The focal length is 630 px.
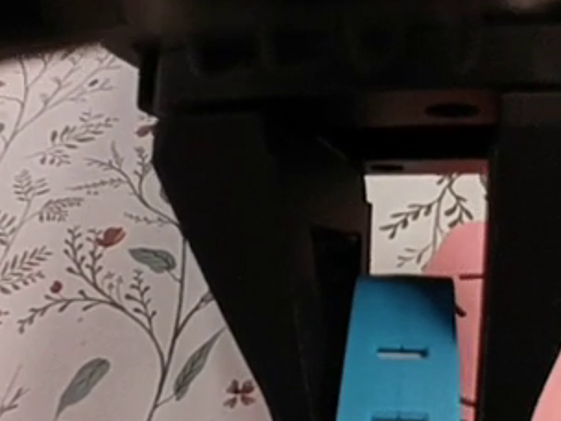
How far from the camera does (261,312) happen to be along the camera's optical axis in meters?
0.093

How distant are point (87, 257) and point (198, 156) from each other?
176 mm

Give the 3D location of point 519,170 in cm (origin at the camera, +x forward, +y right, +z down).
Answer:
(7.6, 3.0, -0.5)

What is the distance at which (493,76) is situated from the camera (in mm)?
76

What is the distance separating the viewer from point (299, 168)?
0.096m

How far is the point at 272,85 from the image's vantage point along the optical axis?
0.282ft

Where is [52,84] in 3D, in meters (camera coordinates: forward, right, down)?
(0.384, -0.148, -0.080)

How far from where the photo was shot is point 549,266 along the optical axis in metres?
0.078

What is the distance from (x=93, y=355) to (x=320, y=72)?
16.1 cm

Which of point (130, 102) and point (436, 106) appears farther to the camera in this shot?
point (130, 102)

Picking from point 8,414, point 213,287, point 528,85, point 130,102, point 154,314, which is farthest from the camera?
point 130,102

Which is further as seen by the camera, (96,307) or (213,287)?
(96,307)

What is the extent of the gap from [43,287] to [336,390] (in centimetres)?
17.4

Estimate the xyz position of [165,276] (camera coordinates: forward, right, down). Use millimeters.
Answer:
(237, -44, 24)

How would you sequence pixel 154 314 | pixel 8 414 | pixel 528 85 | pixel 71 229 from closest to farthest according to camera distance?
1. pixel 528 85
2. pixel 8 414
3. pixel 154 314
4. pixel 71 229

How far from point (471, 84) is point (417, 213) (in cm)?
17.3

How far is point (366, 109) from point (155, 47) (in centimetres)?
3.7

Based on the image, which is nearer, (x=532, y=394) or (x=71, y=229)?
(x=532, y=394)

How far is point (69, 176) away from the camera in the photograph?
29.8 centimetres

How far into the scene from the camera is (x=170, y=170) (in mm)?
93

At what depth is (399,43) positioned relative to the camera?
8.1 cm

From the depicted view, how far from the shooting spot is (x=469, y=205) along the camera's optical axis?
9.69 inches

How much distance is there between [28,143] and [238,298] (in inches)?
10.85
